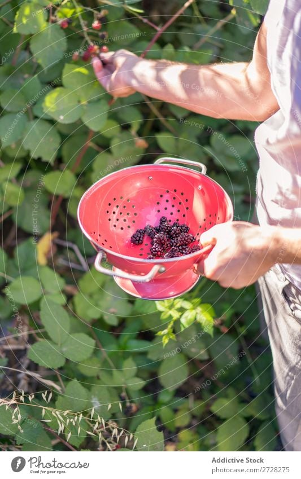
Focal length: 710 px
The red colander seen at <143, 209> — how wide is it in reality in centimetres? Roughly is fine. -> roughly 24 cm
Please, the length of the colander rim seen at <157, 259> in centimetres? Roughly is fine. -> roughly 21 cm
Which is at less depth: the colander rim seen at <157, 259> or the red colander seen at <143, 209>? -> the colander rim
